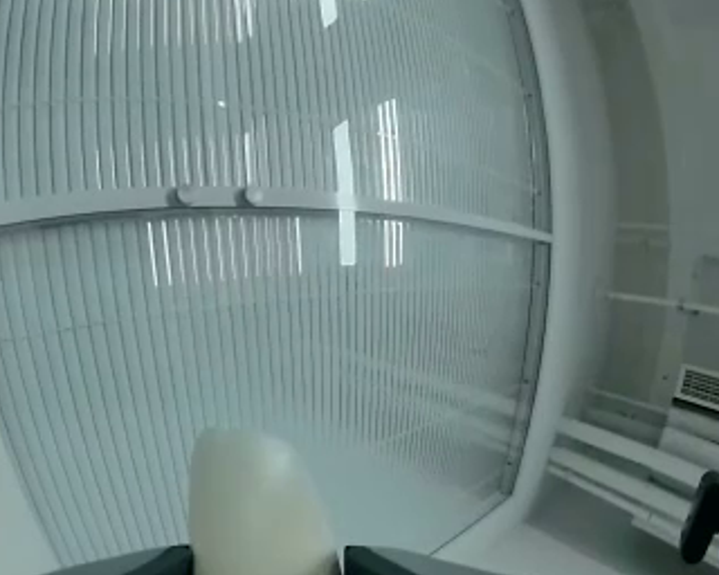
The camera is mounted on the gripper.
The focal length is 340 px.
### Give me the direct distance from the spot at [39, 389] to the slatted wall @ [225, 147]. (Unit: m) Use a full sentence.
Measured point to point, the spot at [39, 389] and the slatted wall @ [225, 147] are 0.48 m apart.

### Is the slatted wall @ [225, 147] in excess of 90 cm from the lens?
No

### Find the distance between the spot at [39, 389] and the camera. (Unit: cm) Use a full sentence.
From the viewpoint of this photo, the spot at [39, 389] is 34 cm away.

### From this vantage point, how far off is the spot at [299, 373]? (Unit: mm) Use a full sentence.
Relative to the camera, the spot at [299, 373] sits at a depth of 633 mm.

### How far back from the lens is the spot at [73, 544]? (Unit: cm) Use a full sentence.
The estimated depth of the spot at [73, 544] from the camera is 33 cm.

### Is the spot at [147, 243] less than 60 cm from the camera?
Yes

